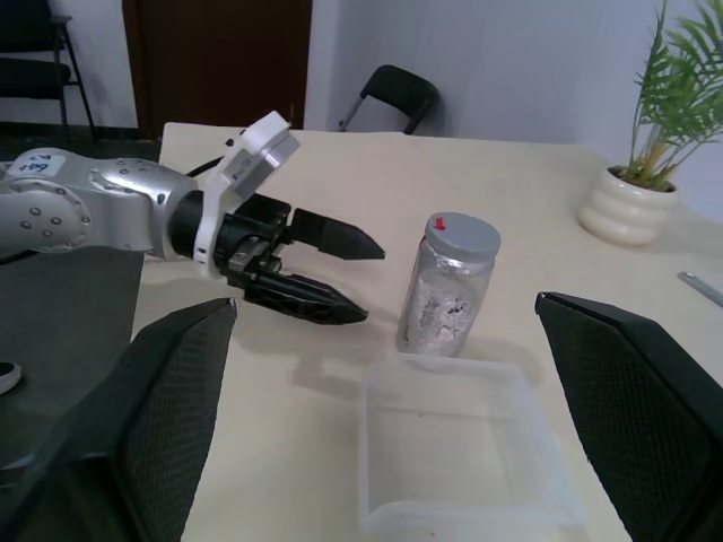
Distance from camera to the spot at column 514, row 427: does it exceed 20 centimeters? yep
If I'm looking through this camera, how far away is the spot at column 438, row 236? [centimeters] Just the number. 29.4
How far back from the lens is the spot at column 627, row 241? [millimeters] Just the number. 584
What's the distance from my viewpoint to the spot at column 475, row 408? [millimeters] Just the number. 314
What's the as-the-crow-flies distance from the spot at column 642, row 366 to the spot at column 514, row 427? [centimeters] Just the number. 26.6
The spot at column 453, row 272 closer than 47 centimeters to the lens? yep
